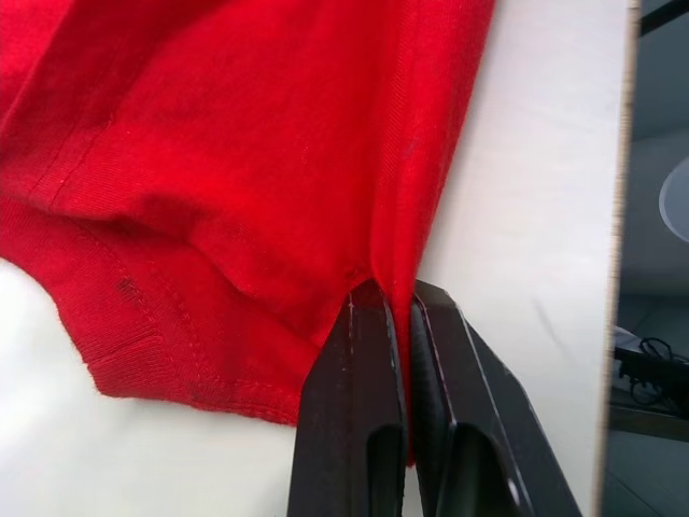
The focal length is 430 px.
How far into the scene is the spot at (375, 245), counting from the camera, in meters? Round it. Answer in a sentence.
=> The estimated depth of the spot at (375, 245) from the camera is 0.09 meters.
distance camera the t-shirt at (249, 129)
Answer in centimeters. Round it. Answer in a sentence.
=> Along the camera's viewing axis, the t-shirt at (249, 129) is 11 centimeters out.
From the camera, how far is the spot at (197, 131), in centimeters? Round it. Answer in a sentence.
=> From where the picture was taken, the spot at (197, 131) is about 11 centimeters away.
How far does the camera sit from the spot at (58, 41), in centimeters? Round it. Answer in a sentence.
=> In this image, the depth of the spot at (58, 41) is roughly 10 centimeters.
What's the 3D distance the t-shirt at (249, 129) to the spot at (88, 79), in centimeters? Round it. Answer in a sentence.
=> As the crow flies, the t-shirt at (249, 129) to the spot at (88, 79) is 4 centimeters.
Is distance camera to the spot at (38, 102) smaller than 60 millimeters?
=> No.
